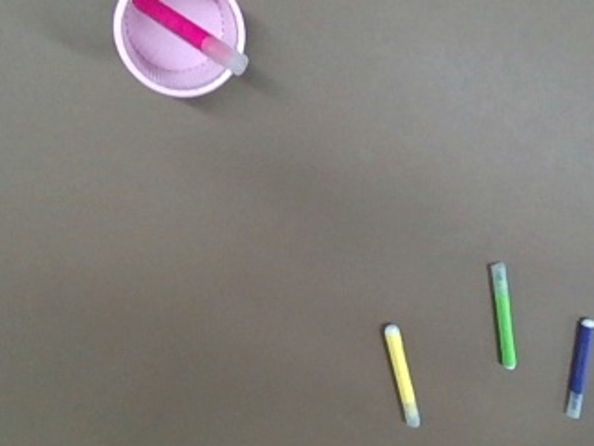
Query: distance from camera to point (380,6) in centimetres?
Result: approx. 63.9 cm
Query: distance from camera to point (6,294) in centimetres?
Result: approx. 65.6 cm
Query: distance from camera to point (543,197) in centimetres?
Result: approx. 73.3 cm
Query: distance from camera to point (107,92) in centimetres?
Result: approx. 61.9 cm
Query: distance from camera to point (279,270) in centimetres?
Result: approx. 70.0 cm
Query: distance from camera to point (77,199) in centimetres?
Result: approx. 64.2 cm
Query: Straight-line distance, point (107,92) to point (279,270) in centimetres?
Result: approx. 22.4 cm
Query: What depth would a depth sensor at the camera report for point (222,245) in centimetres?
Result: approx. 68.1 cm
